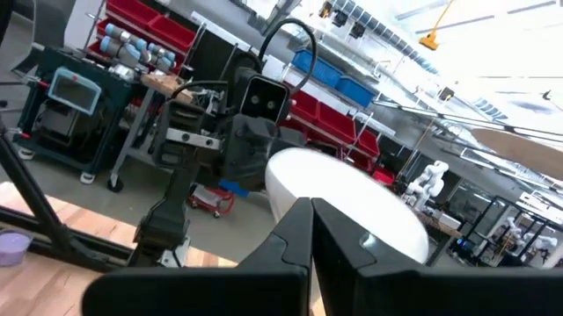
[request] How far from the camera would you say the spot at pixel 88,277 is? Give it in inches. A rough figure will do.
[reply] It's roughly 21in from the lens.
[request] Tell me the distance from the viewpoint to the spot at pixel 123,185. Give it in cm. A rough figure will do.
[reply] Maybe 222cm.
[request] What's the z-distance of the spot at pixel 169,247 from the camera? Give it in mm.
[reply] The depth is 593mm.
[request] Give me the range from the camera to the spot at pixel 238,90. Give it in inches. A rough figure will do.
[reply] I'd say 12in.
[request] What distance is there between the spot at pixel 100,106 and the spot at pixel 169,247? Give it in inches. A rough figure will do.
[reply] I'd say 75in.
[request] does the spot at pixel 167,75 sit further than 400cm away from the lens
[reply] No.
